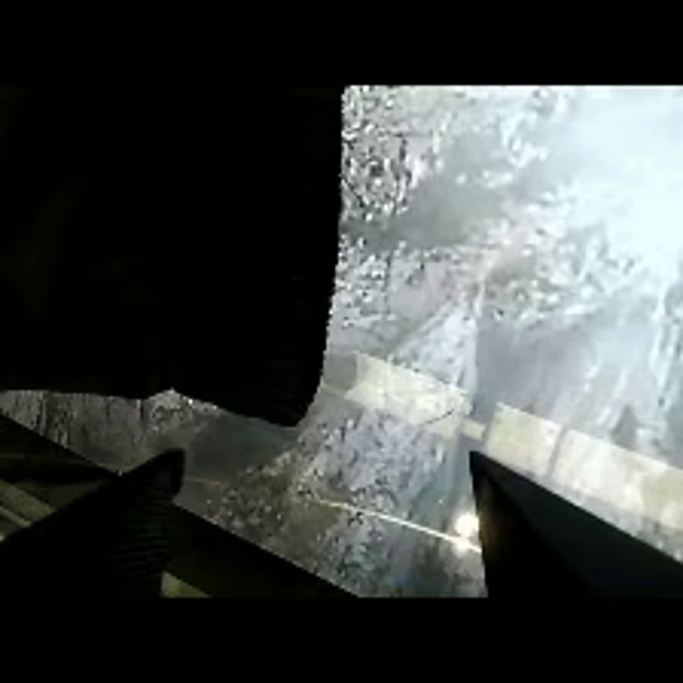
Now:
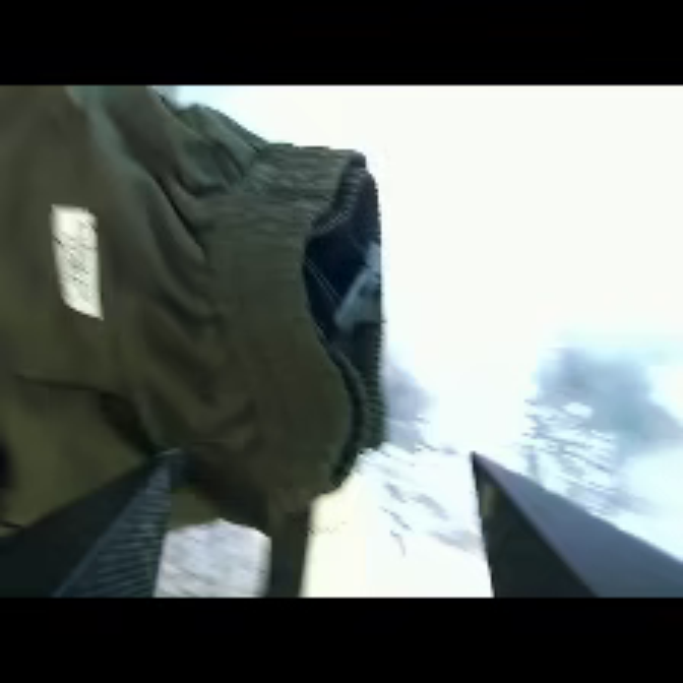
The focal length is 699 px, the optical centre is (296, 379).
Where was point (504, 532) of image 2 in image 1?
on the gripper
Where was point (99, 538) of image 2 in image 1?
on the gripper
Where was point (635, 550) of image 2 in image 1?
on the gripper
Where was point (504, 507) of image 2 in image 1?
on the gripper
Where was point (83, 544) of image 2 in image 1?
on the gripper
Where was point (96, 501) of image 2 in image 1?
on the gripper
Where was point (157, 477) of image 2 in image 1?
on the gripper
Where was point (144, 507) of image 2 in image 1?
on the gripper
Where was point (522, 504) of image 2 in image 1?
on the gripper
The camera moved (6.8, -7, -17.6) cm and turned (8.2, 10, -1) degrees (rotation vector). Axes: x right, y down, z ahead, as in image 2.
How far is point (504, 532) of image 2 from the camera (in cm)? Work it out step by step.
Same point in image 1: it moves with the camera, so can't triangulate
Estimated depth ≈ 14.4 cm
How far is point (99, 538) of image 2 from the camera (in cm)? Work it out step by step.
Same point in image 1: it moves with the camera, so can't triangulate
Estimated depth ≈ 11.9 cm
